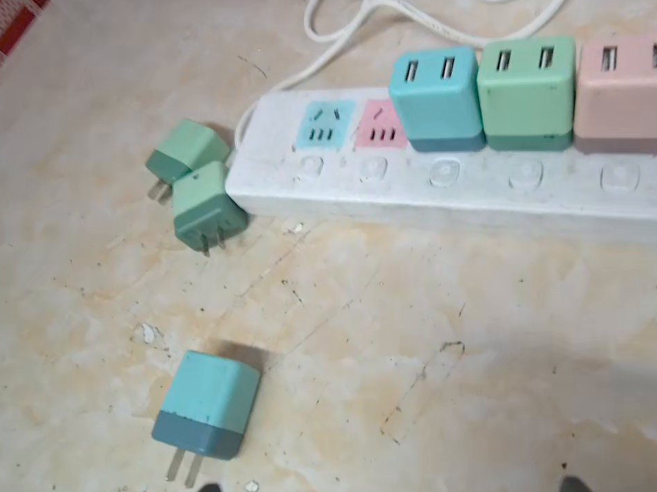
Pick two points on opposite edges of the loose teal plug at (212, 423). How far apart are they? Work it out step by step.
Actual span ≈ 4.5 cm
Endpoints: (161, 408), (243, 433)
Span in the image = sqrt((243 - 161)^2 + (433 - 408)^2) = 86 px
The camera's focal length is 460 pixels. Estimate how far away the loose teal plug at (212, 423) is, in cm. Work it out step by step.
Distance from the camera = focal length * actual span / span in the image = 460 * 4.5 / 86 = 24.1 cm
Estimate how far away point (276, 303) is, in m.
0.283
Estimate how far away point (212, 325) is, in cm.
29.2
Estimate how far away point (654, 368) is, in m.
0.204
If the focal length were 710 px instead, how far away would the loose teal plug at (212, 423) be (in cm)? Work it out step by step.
Distance from the camera = focal length * actual span / span in the image = 710 * 4.5 / 86 = 37.2 cm
